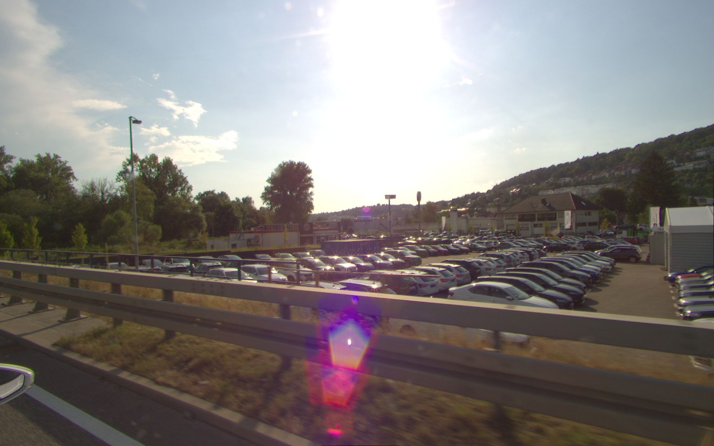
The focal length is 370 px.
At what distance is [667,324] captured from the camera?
15.1 m

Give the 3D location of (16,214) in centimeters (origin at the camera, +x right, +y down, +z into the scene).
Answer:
(-7391, -326, 7909)

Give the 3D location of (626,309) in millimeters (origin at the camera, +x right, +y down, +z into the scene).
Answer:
(13172, 3762, 17881)

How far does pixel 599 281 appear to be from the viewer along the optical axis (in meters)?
26.9

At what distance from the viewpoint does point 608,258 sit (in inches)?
1397

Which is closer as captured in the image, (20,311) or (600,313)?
(20,311)

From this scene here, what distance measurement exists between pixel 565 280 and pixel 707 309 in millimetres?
7760

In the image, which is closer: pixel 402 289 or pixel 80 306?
pixel 80 306

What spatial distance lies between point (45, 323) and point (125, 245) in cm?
6633

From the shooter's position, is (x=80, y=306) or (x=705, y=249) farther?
(x=705, y=249)

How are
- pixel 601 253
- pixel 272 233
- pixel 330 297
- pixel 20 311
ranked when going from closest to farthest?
pixel 20 311 < pixel 330 297 < pixel 601 253 < pixel 272 233

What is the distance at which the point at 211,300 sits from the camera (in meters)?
4.00

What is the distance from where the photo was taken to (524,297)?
15.3 m

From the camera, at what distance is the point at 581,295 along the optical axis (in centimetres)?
1805

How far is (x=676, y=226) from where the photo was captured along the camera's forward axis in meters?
26.3

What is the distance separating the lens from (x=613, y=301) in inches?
783

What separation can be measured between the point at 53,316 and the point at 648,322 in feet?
66.0

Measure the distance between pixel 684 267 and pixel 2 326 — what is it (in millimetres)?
35559

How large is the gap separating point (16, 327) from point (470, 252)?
6030cm

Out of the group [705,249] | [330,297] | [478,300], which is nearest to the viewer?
[330,297]

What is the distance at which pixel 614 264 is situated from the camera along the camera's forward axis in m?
34.8

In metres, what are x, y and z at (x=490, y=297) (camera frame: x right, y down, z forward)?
(5.73, 2.80, 15.72)

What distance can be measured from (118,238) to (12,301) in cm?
6733
